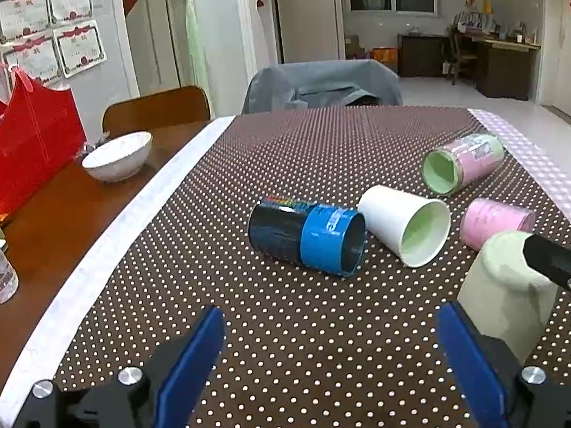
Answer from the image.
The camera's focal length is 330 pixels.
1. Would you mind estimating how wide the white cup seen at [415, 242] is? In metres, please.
Approximately 0.062 metres.
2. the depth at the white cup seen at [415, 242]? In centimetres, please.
I'd estimate 35.6 centimetres.
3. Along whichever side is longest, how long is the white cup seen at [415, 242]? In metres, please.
I'd put the white cup seen at [415, 242] at 0.102 metres.
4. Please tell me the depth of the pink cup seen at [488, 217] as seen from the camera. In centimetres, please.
Close to 31.7 centimetres.
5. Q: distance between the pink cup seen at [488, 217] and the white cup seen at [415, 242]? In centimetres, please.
Estimated: 8.4 centimetres.
